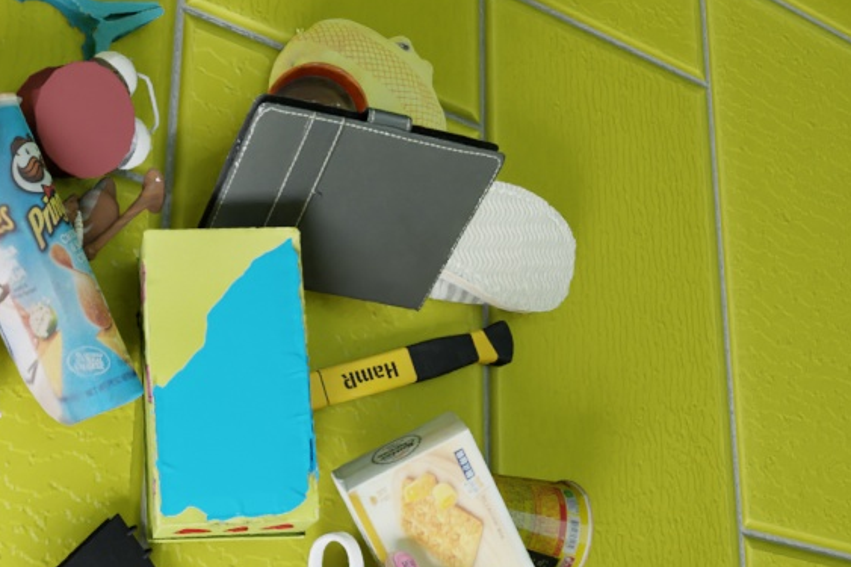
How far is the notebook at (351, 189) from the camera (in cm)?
106.4
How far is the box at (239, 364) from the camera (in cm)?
100.3
